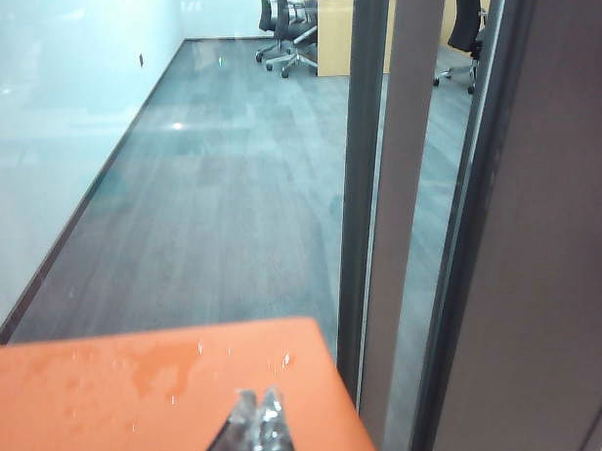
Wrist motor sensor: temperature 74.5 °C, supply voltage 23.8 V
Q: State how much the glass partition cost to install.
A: Can't tell from the photo.
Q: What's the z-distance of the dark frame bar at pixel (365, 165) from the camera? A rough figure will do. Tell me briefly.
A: Depth: 50 centimeters.
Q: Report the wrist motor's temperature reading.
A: 74.5 °C
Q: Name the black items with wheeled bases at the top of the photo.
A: Office chairs
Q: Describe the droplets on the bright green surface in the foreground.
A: The surface is orange, not green; the droplets look clear.
